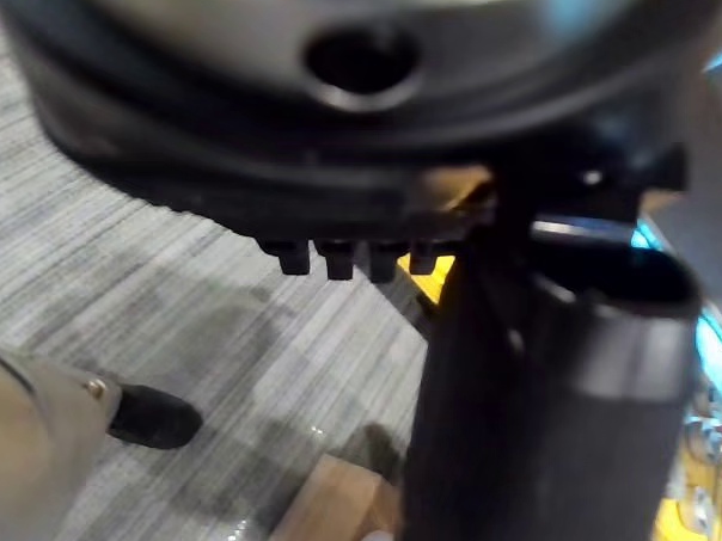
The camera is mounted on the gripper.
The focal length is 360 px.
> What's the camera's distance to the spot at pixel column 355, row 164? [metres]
Roughly 0.051 metres
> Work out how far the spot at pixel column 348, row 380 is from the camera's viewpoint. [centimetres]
Roughly 70.1 centimetres
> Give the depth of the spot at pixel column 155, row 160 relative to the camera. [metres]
Roughly 0.049 metres
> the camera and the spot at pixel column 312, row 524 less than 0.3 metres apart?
No
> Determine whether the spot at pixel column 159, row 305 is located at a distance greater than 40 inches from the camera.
No
